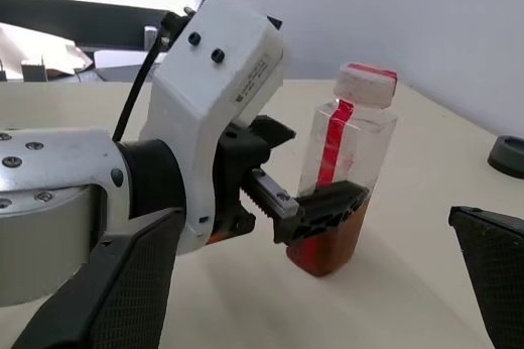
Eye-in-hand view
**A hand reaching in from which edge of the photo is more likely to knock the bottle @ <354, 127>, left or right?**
right

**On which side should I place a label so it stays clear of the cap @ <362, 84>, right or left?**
left

